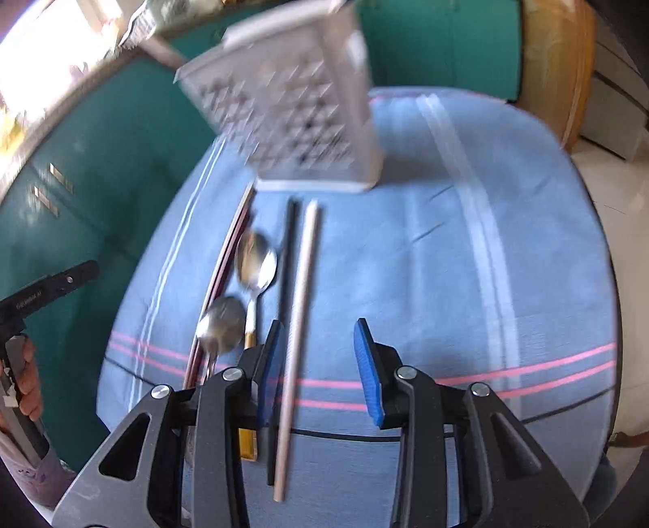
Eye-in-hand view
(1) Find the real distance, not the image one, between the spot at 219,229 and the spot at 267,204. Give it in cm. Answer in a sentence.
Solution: They're about 5.9 centimetres apart.
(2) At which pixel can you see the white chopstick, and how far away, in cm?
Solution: 300,312, 17.9 centimetres
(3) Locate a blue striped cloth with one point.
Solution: 426,260
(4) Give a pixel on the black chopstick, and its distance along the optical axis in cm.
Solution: 286,260, 20.7 centimetres
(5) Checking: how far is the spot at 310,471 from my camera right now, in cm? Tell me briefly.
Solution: 12.0 centimetres or so.
